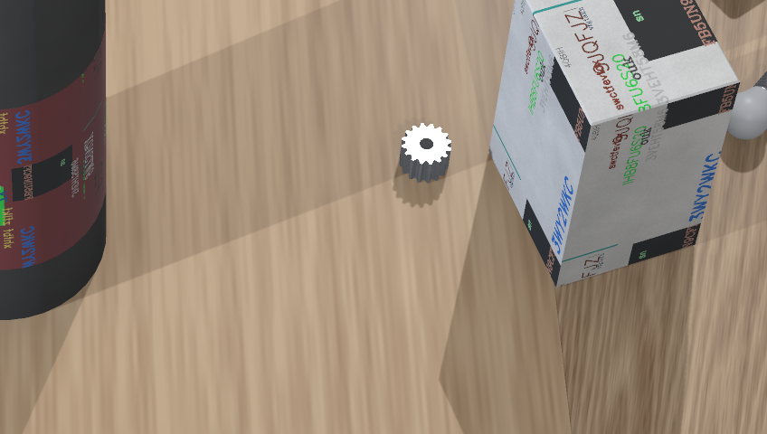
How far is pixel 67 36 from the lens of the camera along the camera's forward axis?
48.03 inches

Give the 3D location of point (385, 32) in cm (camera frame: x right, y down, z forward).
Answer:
(0.1, -8.4, 146.5)

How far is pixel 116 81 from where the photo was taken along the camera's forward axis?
1439 mm

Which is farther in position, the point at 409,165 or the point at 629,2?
the point at 409,165

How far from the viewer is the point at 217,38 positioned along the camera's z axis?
1456 mm

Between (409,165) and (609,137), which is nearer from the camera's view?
(609,137)

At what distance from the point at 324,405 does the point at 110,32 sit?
0.704 ft

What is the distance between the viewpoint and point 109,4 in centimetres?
146.3

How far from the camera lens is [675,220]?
1.386m

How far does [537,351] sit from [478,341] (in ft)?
0.084

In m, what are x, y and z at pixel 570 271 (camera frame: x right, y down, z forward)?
(0.081, 0.024, 1.388)

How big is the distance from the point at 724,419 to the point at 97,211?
0.280m

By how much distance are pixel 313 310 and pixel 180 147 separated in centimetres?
10.1

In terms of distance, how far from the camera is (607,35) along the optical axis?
1.317 meters

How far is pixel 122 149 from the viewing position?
141.9cm

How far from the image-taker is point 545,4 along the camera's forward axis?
4.343 ft

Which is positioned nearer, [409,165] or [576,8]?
[576,8]
